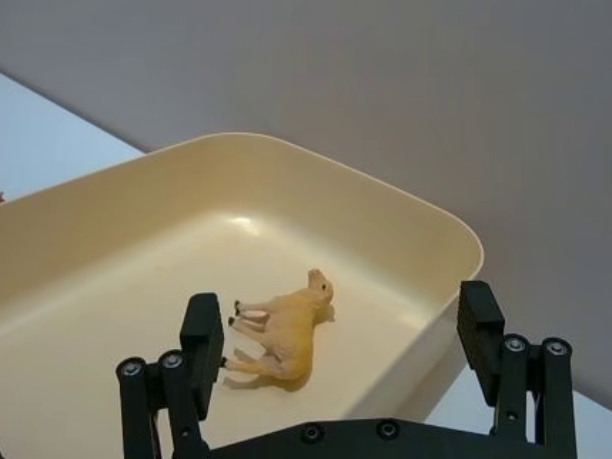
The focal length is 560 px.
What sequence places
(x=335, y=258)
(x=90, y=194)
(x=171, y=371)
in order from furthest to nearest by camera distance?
(x=335, y=258) → (x=90, y=194) → (x=171, y=371)

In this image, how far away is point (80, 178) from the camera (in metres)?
0.383

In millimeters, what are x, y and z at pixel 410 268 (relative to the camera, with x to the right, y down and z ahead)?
(76, 28, 408)

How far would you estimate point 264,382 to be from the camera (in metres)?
0.353

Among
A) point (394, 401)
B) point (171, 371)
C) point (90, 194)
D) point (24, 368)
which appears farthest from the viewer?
point (90, 194)

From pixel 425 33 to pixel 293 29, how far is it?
0.359 feet

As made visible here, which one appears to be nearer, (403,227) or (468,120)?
(468,120)

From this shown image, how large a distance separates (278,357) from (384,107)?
182 mm

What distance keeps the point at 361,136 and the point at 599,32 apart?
17.4 centimetres

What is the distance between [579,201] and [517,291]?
0.080 m

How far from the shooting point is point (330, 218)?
1.439 ft

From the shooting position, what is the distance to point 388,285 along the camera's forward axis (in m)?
0.421

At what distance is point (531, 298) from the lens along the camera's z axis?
1.222ft

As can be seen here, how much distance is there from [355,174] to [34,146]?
0.355 metres

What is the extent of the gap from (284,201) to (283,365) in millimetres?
154

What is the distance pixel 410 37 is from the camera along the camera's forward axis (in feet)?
1.161

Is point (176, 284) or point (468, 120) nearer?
point (468, 120)

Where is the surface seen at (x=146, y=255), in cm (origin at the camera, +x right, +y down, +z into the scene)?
(-12.2, 2.0, 43.6)

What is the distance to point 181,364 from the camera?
154 mm

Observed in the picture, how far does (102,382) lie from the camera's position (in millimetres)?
341

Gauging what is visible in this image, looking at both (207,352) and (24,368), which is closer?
(207,352)

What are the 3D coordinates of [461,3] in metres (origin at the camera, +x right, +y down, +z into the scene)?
(0.094, -0.136, 0.324)

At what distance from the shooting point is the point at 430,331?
0.948 ft
